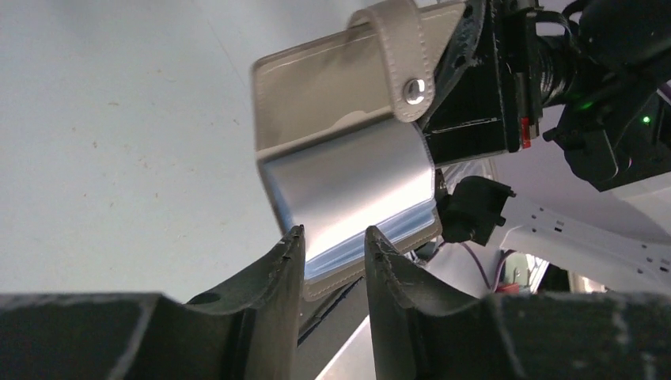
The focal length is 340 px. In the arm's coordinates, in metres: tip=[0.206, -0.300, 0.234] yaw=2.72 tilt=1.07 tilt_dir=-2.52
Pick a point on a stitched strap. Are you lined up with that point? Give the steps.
Stitched strap: at (392, 16)
Going straight down, the gripper lands at: (174, 209)
Offset right in the image ≈ -0.001 m
Offset up in the image ≈ 0.083 m
Image right, in the arm's axes = (cos(yaw), sin(yaw)) = (cos(2.72), sin(2.72)) = (-0.912, 0.409)
Image up, in the arm's axes = (-sin(yaw), cos(yaw)) = (-0.409, -0.912)
Move = offset right * image right + offset up * image up = -0.001 * (-0.912, 0.409) + 0.083 * (-0.409, -0.912) = (-0.033, -0.076) m
Goal = tip + move = (0.206, -0.300) + (-0.033, -0.076) = (0.173, -0.376) m
Length of the move = sqrt((-0.033)^2 + (-0.076)^2) = 0.083 m
Lined up (within 0.02 m)? 0.083 >= 0.02, so no
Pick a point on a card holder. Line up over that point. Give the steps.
Card holder: at (343, 157)
Going straight down, the gripper lands at: (174, 209)
Offset right in the image ≈ 0.030 m
Offset up in the image ≈ 0.038 m
Image right, in the arm's axes = (cos(yaw), sin(yaw)) = (cos(2.72), sin(2.72)) = (-0.912, 0.409)
Image up, in the arm's axes = (-sin(yaw), cos(yaw)) = (-0.409, -0.912)
Move = offset right * image right + offset up * image up = 0.030 * (-0.912, 0.409) + 0.038 * (-0.409, -0.912) = (-0.043, -0.022) m
Goal = tip + move = (0.206, -0.300) + (-0.043, -0.022) = (0.163, -0.322) m
Length of the move = sqrt((-0.043)^2 + (-0.022)^2) = 0.048 m
Lined up before the move (within 0.02 m)? 0.048 >= 0.02, so no
